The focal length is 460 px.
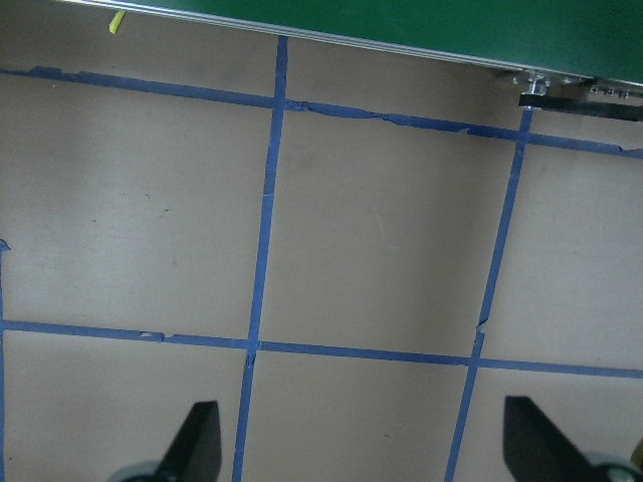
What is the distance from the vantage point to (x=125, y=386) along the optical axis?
0.48 meters

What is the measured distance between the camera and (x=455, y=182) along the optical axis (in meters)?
0.46

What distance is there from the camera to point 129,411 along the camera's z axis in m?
0.48

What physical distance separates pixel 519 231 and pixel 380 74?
0.698ft

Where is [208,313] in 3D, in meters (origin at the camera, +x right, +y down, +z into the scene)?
(-0.118, 0.074, 0.467)

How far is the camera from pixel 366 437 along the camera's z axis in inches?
20.33

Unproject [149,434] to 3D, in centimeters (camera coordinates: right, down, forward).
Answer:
(-18.7, 20.6, 49.2)

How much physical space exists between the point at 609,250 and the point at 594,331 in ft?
0.30

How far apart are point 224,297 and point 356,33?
272 mm

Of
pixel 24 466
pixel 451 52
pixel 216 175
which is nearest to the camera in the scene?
pixel 451 52

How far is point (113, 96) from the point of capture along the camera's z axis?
41.3 cm

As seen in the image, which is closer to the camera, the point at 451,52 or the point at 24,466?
the point at 451,52

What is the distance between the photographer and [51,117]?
413mm

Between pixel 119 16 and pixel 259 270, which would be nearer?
pixel 119 16

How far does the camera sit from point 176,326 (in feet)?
1.53

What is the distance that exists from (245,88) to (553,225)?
33.6 centimetres

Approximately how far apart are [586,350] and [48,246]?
570 millimetres

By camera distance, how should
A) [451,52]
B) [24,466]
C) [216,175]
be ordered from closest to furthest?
[451,52]
[216,175]
[24,466]

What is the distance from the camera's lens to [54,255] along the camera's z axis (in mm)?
441

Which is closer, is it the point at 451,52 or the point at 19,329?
the point at 451,52

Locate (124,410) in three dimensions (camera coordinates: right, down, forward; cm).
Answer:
(-21.0, 17.7, 48.3)

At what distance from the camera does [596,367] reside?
52.3 cm

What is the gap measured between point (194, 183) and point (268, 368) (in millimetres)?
204
